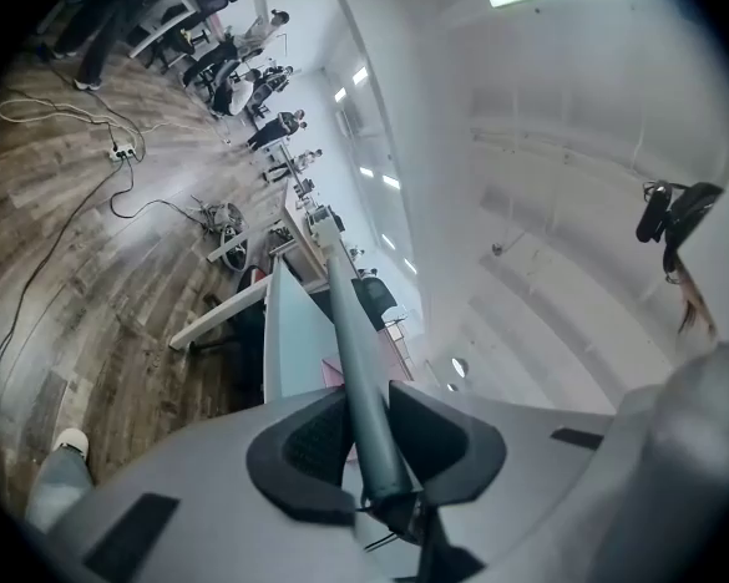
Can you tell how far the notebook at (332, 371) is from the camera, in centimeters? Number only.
62.9
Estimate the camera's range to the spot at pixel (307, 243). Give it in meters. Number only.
1.428
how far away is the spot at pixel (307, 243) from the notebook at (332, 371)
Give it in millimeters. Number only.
1088
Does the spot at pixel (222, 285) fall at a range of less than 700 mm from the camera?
Nope
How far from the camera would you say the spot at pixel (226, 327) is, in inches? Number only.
42.6
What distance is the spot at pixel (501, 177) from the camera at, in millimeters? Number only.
2037
